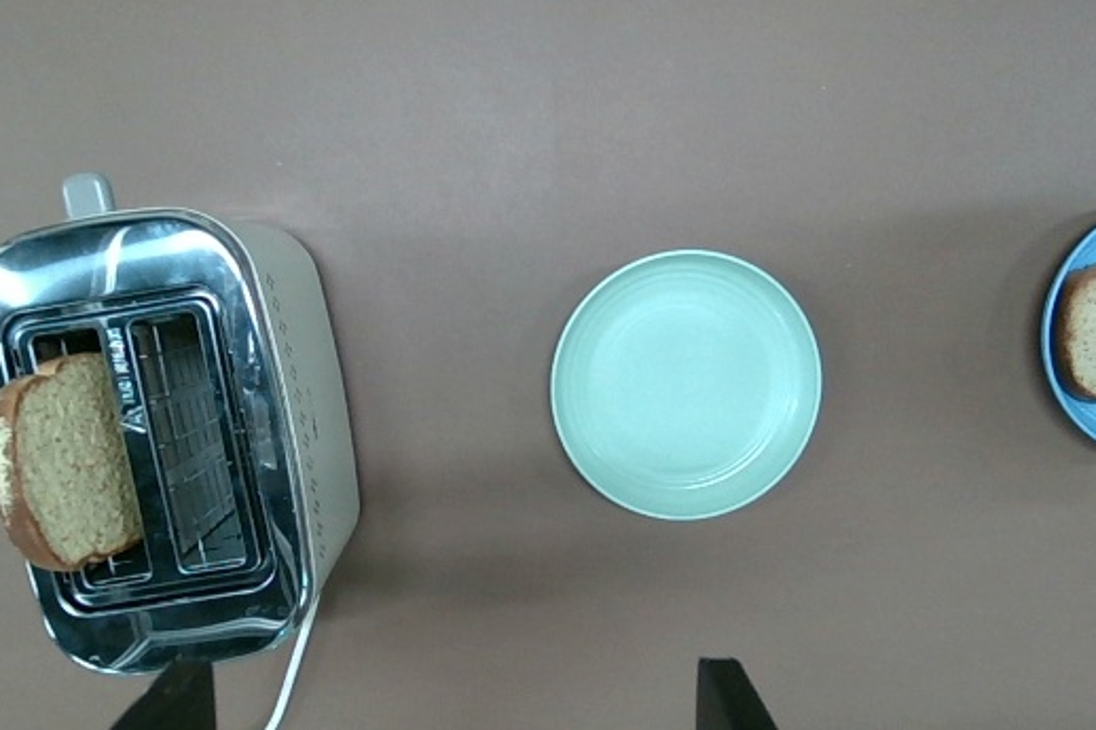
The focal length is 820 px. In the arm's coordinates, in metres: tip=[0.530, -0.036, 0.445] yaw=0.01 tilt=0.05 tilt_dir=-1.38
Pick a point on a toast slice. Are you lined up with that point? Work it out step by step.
Toast slice: pixel (53, 436)
Going straight down, the gripper lands at: (491, 364)
Error right in the picture ≈ -0.215 m
Error up in the picture ≈ -0.003 m
Picture right, in the arm's axes = (cos(yaw), sin(yaw)) = (cos(0.01), sin(0.01)) = (1.000, 0.010)
Picture up, in the arm's axes = (-sin(yaw), cos(yaw)) = (-0.010, 1.000)
Move = error right × picture right + error up × picture up = -0.215 × (1.000, 0.010) + (-0.003) × (-0.010, 1.000) = (-0.215, -0.005) m
New position = tip + move = (0.530, -0.036) + (-0.215, -0.005) = (0.315, -0.041) m
Distance to move = √((-0.215)² + (-0.005)²) = 0.215 m
Lined up (within 0.02 m)? 0.215 ≥ 0.02, so no
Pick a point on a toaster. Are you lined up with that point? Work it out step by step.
Toaster: pixel (204, 316)
Going straight down, the gripper lands at: (491, 364)
Error right in the picture ≈ -0.144 m
Error up in the picture ≈ 0.054 m
Picture right, in the arm's axes = (cos(yaw), sin(yaw)) = (cos(0.01), sin(0.01)) = (1.000, 0.010)
Picture up, in the arm's axes = (-sin(yaw), cos(yaw)) = (-0.010, 1.000)
Move = error right × picture right + error up × picture up = -0.144 × (1.000, 0.010) + 0.054 × (-0.010, 1.000) = (-0.145, 0.053) m
New position = tip + move = (0.530, -0.036) + (-0.145, 0.053) = (0.385, 0.017) m
Distance to move = √((-0.145)² + 0.053²) = 0.154 m
Lined up (within 0.02 m)? 0.154 ≥ 0.02, so no
